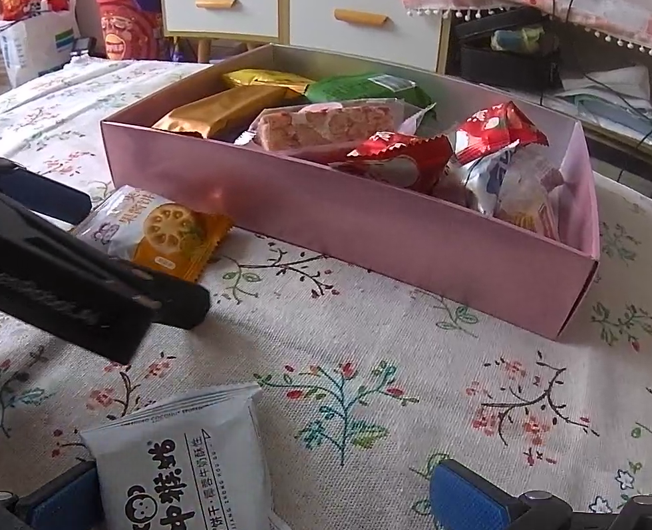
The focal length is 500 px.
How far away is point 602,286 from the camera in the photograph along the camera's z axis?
0.240 m

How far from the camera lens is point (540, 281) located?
0.638ft

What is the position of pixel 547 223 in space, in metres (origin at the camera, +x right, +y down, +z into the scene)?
(0.102, -0.022, 0.214)

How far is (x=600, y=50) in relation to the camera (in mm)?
877

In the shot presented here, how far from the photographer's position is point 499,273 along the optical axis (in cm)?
20.1

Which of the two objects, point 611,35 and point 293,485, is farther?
point 611,35

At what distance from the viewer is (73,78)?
47.0cm

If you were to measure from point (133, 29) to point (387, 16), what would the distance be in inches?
32.60

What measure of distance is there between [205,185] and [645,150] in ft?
3.174

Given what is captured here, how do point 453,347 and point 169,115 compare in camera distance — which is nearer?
point 453,347

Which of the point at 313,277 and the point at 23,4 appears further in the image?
the point at 23,4

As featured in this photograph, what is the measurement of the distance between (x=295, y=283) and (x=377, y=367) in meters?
0.056

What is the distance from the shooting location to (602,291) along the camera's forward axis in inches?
9.29

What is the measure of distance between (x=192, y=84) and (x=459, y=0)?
0.811 metres

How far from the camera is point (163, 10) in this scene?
3.997ft

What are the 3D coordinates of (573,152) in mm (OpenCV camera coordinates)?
(173, -83, 311)

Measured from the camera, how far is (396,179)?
206 millimetres

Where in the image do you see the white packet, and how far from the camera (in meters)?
(189, 493), 0.108 meters
